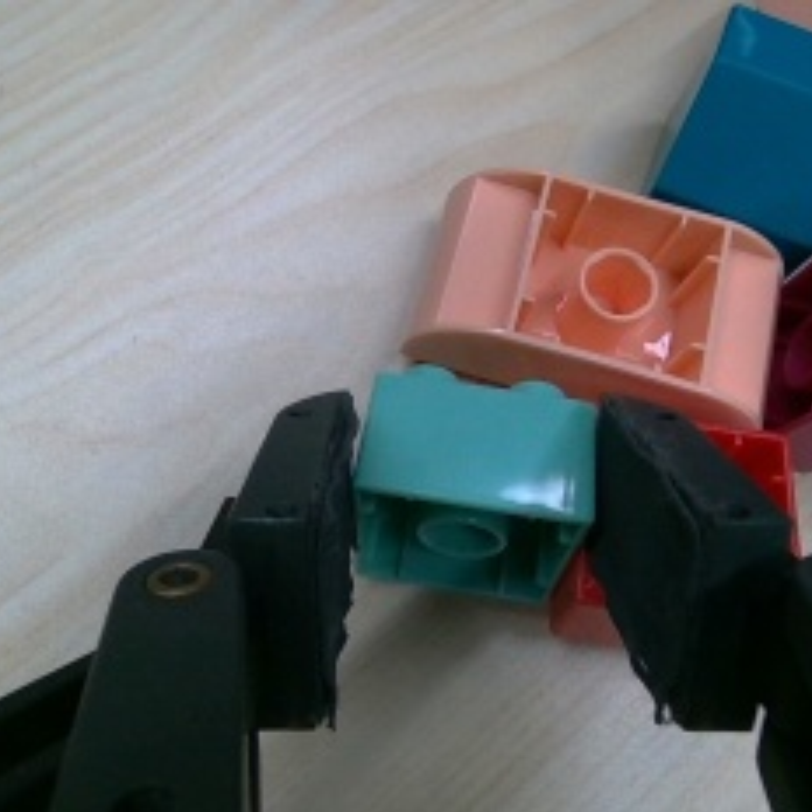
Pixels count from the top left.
Question: Find the true width of the teal brick. [centimetres] No need to be exact. Return JSON.
Answer: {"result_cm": 3}

Question: For this image, determine the depth of the teal brick. [centimetres] No need to be exact. Return JSON.
Answer: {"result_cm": 9}

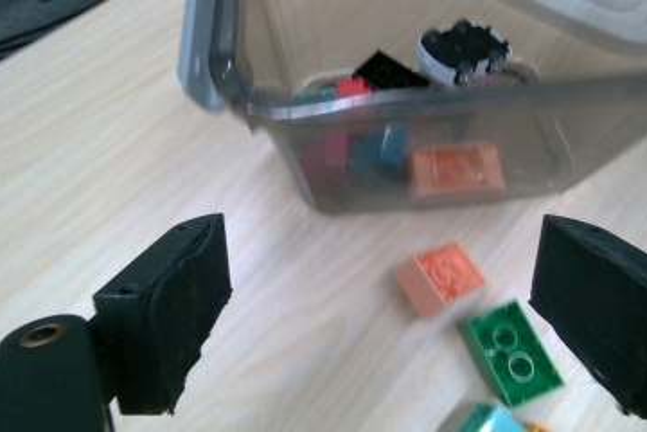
Question: Find the true width of the green brick at [513, 351]. [centimetres] No need to be exact. Return JSON.
Answer: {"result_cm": 4}

Question: For this image, determine the depth of the green brick at [513, 351]. [centimetres] No need to be exact. Return JSON.
Answer: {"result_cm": 22}

